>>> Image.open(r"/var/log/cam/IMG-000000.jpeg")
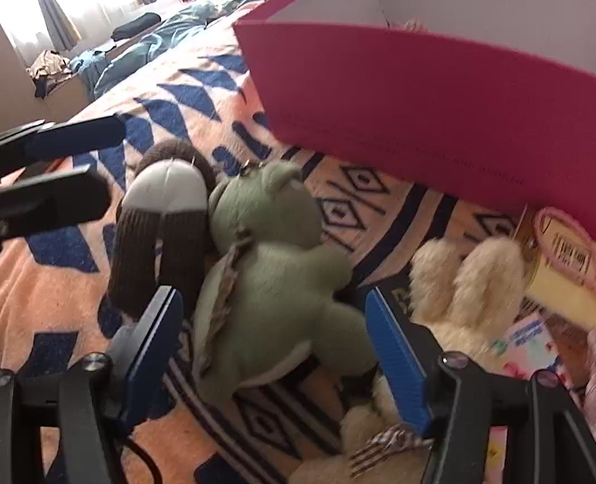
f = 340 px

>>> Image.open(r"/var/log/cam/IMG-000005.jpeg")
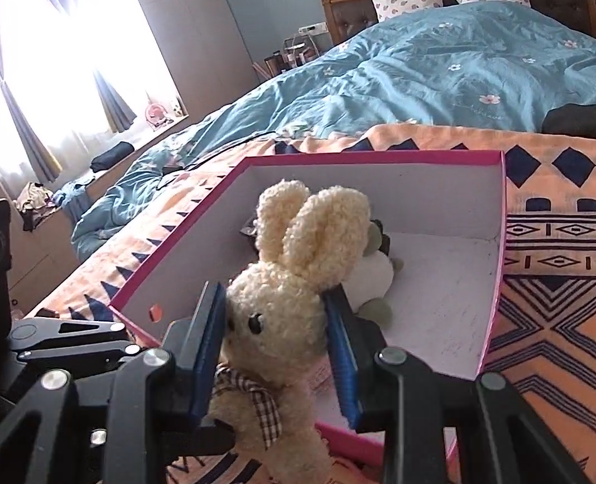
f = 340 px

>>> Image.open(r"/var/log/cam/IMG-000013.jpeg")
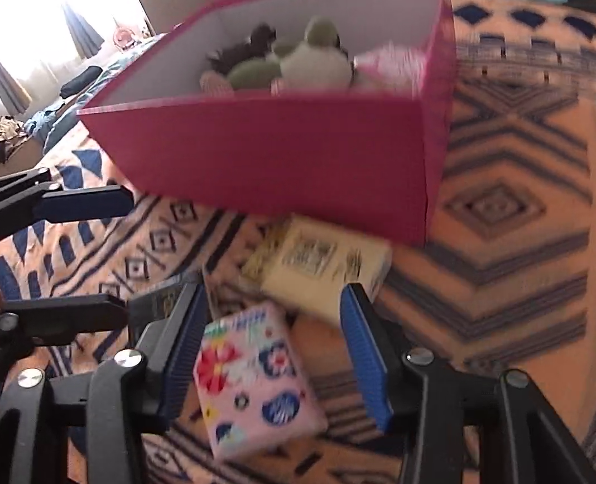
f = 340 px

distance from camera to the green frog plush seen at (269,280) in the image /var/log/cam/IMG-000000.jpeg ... 13 centimeters.
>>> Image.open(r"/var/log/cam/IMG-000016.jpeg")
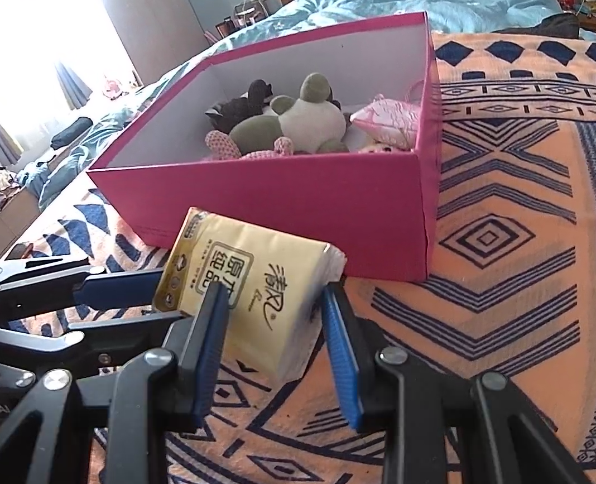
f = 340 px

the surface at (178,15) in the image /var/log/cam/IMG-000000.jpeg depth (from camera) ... 95 centimeters.
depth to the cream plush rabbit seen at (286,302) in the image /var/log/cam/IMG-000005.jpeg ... 11 centimeters.
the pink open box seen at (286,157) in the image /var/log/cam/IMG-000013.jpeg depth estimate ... 18 centimeters.
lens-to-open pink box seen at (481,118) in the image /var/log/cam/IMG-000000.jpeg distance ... 15 centimeters.
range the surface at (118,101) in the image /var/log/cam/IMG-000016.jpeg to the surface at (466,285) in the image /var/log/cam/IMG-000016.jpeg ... 264 centimeters.
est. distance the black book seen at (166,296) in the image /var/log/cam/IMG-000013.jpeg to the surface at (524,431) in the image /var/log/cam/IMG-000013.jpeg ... 21 centimeters.
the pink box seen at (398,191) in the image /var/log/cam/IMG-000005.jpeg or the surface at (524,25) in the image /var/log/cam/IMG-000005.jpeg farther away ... The surface at (524,25) in the image /var/log/cam/IMG-000005.jpeg.
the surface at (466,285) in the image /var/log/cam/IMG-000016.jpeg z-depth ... 21 centimeters.
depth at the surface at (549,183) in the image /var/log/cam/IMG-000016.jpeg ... 22 centimeters.
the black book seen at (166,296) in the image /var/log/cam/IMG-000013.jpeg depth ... 21 centimeters.
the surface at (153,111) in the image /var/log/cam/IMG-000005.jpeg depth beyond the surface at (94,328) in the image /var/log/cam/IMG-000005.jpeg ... 221 centimeters.
